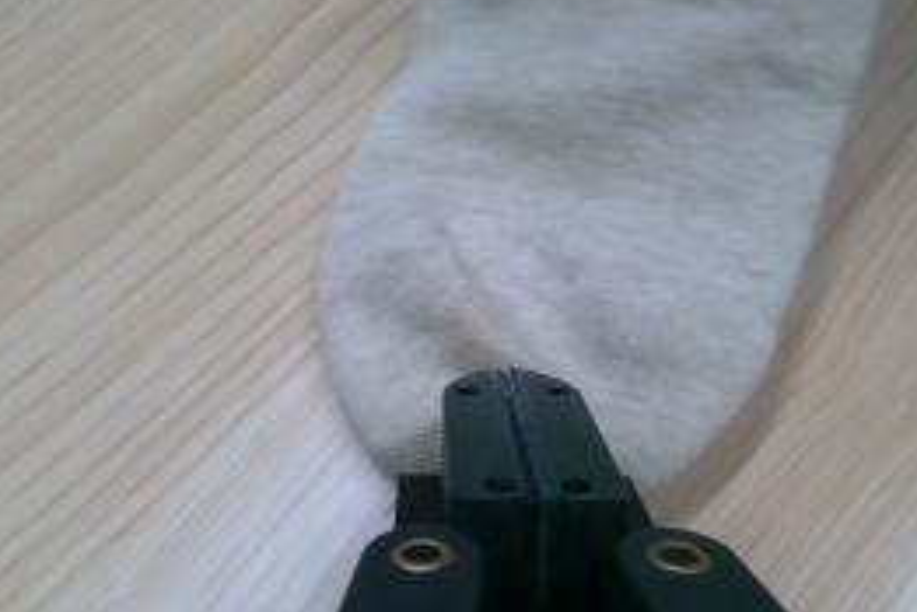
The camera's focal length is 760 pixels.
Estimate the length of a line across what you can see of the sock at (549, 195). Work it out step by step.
Actual span ≈ 8.0 cm
Endpoints: (362, 139), (794, 270)
Apparent span = √((794 - 362)² + (270 - 139)²) = 451 px
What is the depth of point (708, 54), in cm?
13.5
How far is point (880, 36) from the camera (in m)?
0.15
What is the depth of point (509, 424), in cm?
8.9
